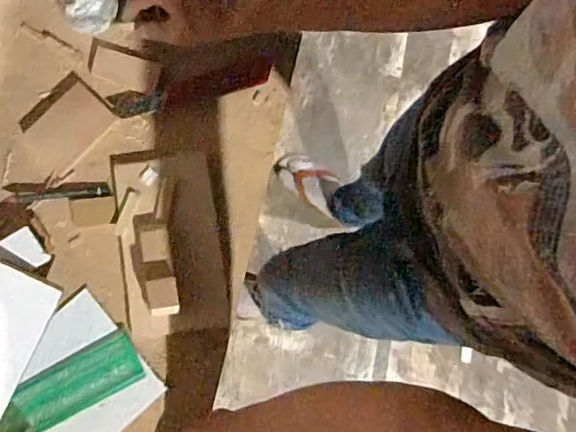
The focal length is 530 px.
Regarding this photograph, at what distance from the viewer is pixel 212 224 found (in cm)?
56.7

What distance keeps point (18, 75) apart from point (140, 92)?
13.9cm

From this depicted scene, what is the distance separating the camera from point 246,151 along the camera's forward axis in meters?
0.591

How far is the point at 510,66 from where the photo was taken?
0.348 meters

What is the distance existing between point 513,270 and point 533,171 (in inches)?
2.30

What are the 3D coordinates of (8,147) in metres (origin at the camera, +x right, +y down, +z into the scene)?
(-0.302, -0.072, 0.520)

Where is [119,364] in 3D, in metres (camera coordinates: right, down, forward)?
(-0.171, 0.147, 0.527)

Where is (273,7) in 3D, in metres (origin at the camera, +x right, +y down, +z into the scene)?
(-0.014, -0.186, 0.463)

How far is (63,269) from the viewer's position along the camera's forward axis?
52.3 cm

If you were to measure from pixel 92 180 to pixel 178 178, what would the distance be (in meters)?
0.093

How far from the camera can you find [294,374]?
141.8cm

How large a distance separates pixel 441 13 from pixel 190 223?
0.992 feet

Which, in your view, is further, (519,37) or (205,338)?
(205,338)

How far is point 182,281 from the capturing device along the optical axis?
54.9cm

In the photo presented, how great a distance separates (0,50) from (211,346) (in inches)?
15.50

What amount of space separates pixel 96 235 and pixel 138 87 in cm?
16.7

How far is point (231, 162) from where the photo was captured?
584 mm

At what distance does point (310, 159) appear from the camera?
1372 millimetres

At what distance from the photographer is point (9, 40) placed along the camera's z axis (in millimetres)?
528
